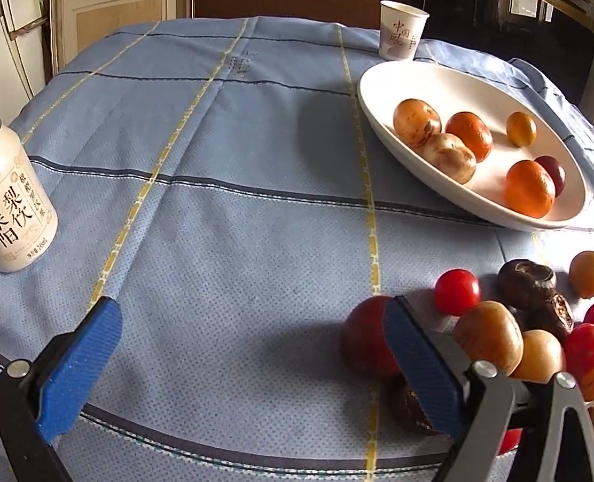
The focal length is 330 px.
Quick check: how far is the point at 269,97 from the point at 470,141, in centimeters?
About 19.6cm, straight-line.
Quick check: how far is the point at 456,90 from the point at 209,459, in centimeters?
About 42.5cm, straight-line.
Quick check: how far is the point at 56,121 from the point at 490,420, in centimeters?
About 37.2cm, straight-line.
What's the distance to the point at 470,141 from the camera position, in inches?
I'd say 9.2in.
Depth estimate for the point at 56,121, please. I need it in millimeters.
The depth is 246mm.
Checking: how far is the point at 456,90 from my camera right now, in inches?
The camera is 13.4in from the point at 456,90.
